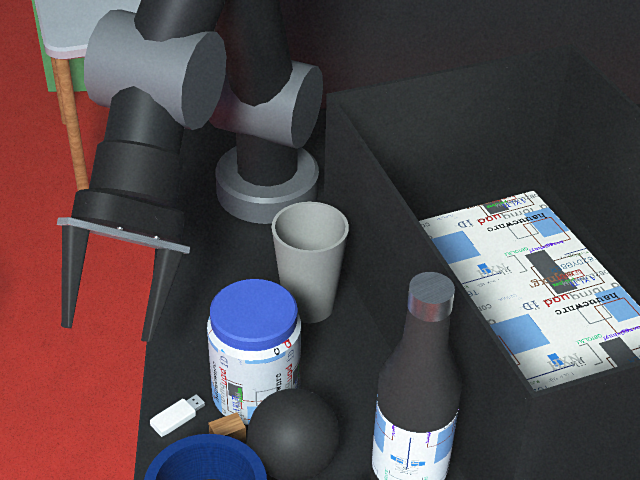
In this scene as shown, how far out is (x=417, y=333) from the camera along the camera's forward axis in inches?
28.07

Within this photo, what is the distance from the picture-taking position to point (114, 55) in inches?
33.53

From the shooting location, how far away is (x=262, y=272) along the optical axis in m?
1.04

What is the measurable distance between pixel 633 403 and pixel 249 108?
17.92 inches

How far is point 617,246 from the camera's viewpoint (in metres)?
1.05

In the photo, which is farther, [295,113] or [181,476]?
[295,113]

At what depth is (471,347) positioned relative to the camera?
0.79 m

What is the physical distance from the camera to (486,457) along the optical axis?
81.3 centimetres

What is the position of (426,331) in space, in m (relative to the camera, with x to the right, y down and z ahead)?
(0.071, 0.061, 0.709)

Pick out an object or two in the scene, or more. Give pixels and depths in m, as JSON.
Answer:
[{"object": "bottle", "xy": [419, 389], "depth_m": 0.735}, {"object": "jar", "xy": [252, 345], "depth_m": 0.834}]

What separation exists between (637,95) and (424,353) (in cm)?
77.9

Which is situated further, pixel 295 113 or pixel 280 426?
pixel 295 113

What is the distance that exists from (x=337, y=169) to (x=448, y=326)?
0.31m

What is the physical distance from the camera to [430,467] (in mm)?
788

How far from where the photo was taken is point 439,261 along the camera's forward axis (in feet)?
2.66

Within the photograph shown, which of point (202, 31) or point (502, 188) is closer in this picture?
point (202, 31)

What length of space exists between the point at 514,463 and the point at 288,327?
0.20 metres

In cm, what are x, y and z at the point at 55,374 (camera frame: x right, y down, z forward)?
(-53.4, 27.2, 214.8)
